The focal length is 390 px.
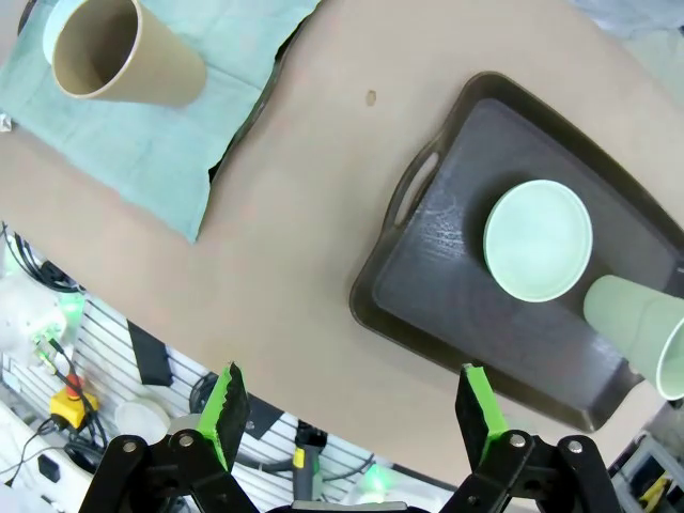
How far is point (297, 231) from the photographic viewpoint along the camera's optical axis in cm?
39.2

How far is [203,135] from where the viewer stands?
1.163 ft

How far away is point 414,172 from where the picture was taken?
0.366m

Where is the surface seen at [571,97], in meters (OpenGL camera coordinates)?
(0.242, 0.182, -0.343)

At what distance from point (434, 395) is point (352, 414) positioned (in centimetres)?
10.0

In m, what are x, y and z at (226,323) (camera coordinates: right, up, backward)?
(-0.137, -0.065, -0.420)

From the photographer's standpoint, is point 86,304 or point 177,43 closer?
point 177,43

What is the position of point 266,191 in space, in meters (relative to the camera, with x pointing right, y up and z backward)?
(-0.082, 0.075, -0.383)

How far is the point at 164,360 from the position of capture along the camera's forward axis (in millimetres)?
590

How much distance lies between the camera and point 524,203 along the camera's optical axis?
344 mm

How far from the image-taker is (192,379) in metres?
0.602

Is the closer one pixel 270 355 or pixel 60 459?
pixel 270 355

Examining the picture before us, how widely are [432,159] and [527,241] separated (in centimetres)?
12.4

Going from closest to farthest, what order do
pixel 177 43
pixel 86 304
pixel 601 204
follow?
pixel 177 43
pixel 601 204
pixel 86 304

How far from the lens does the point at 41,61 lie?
33.9 cm

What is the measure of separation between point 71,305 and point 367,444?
56.0cm

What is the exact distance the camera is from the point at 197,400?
59.7 cm

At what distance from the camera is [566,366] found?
16.32 inches

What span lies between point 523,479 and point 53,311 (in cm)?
74.2

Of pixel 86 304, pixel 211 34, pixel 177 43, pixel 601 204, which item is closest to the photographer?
pixel 177 43

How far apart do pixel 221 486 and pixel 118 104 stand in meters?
0.428

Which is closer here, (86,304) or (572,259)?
(572,259)

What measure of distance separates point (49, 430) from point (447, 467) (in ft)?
2.746
